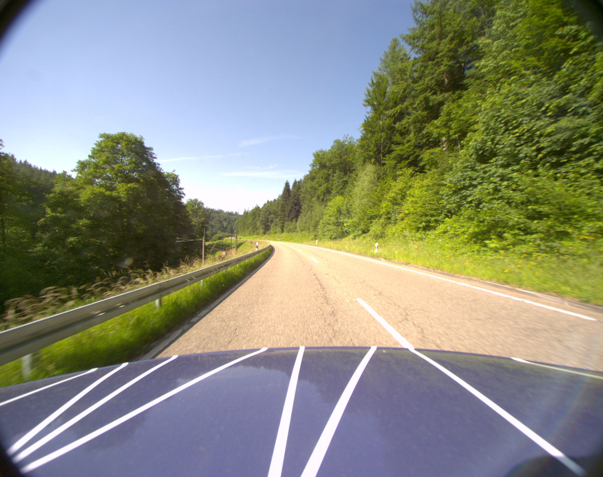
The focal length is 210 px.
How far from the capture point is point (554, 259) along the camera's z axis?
650 cm

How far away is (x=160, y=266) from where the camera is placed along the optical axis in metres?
37.9

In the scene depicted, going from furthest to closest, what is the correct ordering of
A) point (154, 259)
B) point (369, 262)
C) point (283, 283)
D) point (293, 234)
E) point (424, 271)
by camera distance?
point (293, 234) > point (154, 259) > point (369, 262) > point (424, 271) > point (283, 283)

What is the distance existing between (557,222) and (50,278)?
39.9 metres

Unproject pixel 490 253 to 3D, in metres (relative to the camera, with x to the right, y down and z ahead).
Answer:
(7.55, 0.53, 8.49)

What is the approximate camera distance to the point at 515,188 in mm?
8751

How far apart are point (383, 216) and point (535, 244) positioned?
15777 mm

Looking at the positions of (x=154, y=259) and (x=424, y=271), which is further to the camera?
(x=154, y=259)

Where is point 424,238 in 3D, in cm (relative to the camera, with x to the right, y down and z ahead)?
(767, -14, 1333)

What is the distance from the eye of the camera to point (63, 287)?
25.5 m

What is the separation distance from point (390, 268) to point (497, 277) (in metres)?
4.49

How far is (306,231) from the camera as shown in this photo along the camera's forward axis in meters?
64.1

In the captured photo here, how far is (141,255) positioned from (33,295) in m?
13.9

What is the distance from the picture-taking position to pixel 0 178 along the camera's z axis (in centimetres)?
2642

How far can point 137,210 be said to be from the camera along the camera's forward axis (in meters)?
30.7

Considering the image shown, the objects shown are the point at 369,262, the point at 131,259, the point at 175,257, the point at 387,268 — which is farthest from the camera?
the point at 175,257

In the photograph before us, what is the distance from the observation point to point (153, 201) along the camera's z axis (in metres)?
32.8

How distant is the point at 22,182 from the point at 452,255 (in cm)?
4605

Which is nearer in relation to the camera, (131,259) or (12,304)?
(12,304)

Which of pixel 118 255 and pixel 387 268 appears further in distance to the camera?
pixel 118 255

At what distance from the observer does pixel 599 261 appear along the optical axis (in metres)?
5.54

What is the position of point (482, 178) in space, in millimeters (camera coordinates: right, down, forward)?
(7976, -2749, 9377)

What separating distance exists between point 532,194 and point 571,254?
2153 mm
